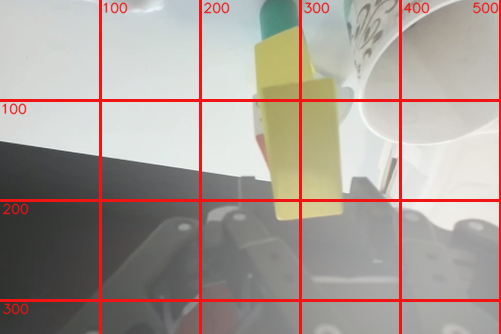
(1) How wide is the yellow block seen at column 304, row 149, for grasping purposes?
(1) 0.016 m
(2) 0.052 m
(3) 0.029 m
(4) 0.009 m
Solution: 3
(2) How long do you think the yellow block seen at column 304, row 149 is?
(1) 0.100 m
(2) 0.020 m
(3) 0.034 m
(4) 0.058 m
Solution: 4
